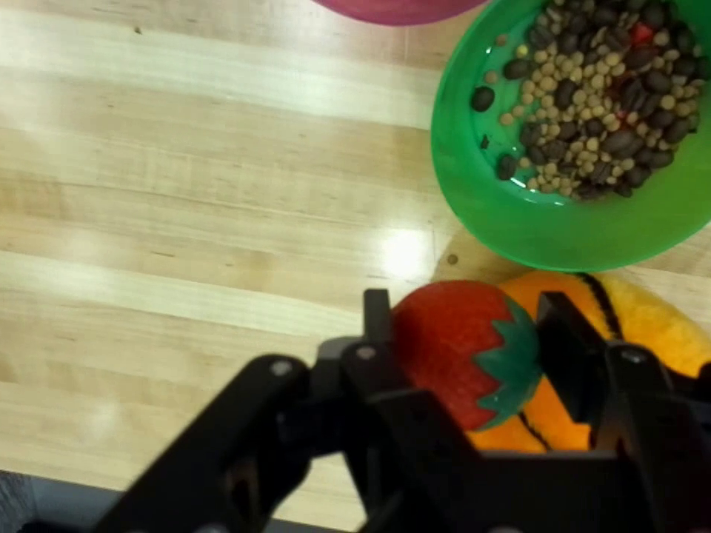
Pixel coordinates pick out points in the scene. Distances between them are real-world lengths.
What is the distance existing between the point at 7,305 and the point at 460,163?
28.9 cm

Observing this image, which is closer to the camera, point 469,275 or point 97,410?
point 469,275

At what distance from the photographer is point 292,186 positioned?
275 millimetres

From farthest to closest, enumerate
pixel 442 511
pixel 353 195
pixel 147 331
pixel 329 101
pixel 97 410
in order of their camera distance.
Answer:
pixel 97 410 → pixel 147 331 → pixel 353 195 → pixel 329 101 → pixel 442 511

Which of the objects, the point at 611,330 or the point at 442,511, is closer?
the point at 442,511

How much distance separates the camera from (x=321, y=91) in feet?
0.820

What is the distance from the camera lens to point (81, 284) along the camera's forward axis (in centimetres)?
32.5

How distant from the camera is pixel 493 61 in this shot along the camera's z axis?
0.231m

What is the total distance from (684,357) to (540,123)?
0.367 feet

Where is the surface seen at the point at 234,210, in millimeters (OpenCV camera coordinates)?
(-63, -29, 286)

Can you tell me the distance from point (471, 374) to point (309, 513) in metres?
0.319

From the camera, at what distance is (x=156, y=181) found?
0.284 metres

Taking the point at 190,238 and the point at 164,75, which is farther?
the point at 190,238

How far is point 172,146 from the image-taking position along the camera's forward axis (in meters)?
0.272

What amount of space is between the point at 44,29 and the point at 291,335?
0.641 ft

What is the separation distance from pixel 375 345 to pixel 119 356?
0.908ft

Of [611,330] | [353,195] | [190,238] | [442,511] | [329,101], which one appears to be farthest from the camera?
[190,238]

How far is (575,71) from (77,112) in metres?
0.232

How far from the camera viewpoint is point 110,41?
9.86 inches

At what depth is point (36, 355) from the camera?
36.1 cm

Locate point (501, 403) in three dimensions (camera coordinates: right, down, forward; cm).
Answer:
(3.9, 3.7, 14.6)

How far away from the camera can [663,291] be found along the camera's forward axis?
0.276 metres

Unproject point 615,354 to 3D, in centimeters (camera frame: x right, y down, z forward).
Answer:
(6.0, 2.0, 12.3)
